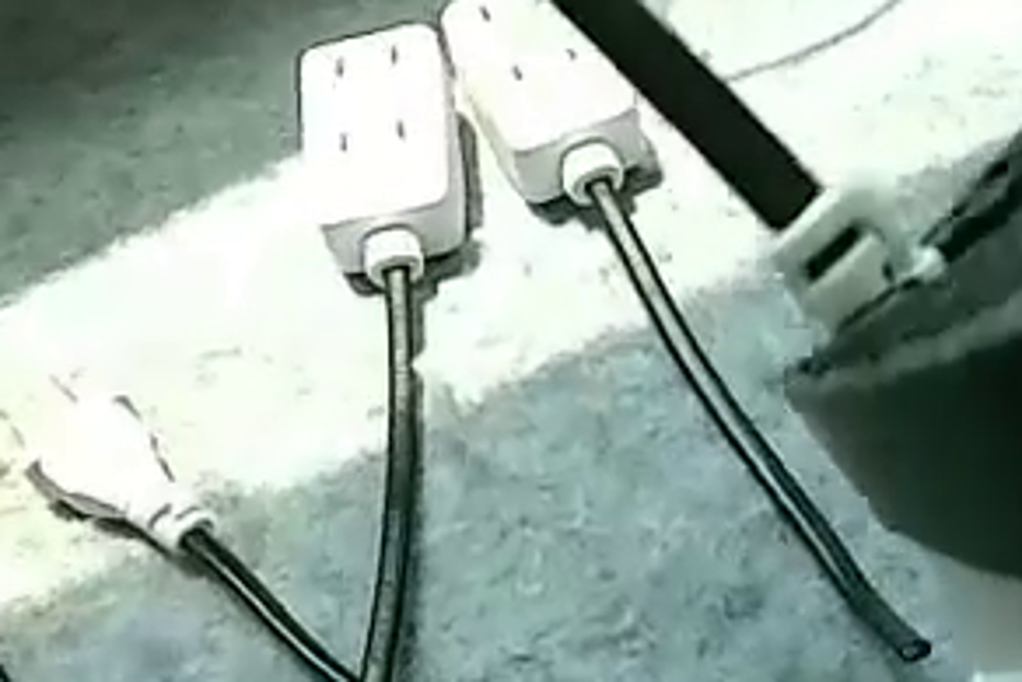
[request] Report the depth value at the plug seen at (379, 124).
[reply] 13 inches
